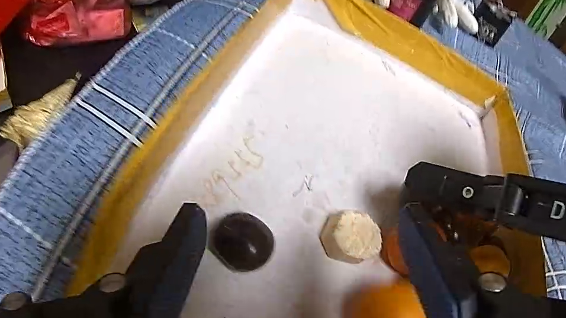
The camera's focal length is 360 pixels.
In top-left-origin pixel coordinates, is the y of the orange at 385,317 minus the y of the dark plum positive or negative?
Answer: positive
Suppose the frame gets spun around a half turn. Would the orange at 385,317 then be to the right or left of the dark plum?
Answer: left
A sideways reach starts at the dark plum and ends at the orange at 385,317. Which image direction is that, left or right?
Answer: right
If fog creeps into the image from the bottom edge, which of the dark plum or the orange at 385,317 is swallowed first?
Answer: the orange
